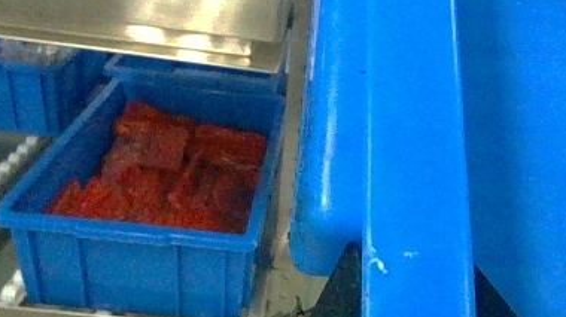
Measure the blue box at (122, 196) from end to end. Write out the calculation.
Real span ≈ 36.1 cm
Edge pixels: (16, 186), (270, 211)
Span in pixels = √((270 - 16)² + (211 - 186)²) = 255 px
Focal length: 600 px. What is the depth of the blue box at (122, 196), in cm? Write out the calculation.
Depth = focal length · real span / span in pixels = 600 · 36.1 / 255 = 84.9 cm
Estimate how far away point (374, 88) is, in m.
0.089
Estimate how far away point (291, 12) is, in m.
0.617
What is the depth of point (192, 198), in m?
1.046
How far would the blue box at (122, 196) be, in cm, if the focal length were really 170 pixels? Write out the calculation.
Depth = focal length · real span / span in pixels = 170 · 36.1 / 255 = 24.1 cm
